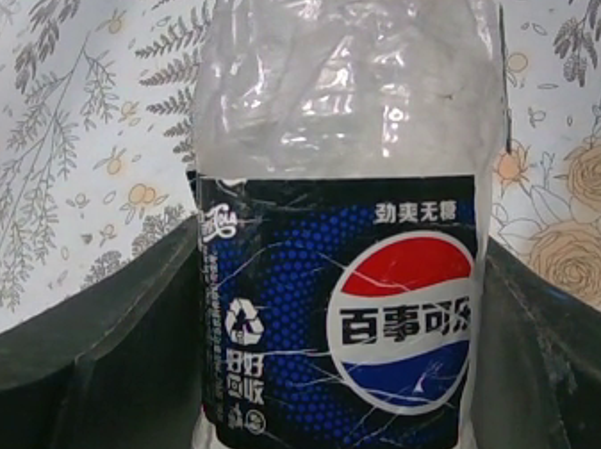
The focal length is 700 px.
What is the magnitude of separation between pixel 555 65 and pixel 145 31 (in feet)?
0.75

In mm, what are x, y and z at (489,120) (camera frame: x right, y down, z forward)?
(30, -16, 108)

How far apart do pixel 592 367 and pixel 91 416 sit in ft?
0.18

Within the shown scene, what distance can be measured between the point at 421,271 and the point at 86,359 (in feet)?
0.15

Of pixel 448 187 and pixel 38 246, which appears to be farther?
pixel 38 246

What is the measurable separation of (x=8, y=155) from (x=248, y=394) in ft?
1.20

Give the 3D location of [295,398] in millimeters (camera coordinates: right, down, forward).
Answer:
(-1, 24, 101)

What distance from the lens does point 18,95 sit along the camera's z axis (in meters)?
0.43

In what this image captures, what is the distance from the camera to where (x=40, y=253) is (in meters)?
0.40

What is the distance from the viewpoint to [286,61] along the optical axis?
0.336 ft

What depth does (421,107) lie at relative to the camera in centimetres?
10.0

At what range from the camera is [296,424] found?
0.332 feet

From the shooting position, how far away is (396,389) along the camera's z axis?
0.330 feet

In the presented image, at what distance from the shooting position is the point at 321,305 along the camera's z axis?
3.90 inches

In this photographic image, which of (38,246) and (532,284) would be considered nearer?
(532,284)

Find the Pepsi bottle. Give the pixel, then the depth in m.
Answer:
(339,73), 0.100 m

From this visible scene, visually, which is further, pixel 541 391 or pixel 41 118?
pixel 41 118

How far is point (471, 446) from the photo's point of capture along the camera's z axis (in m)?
0.11
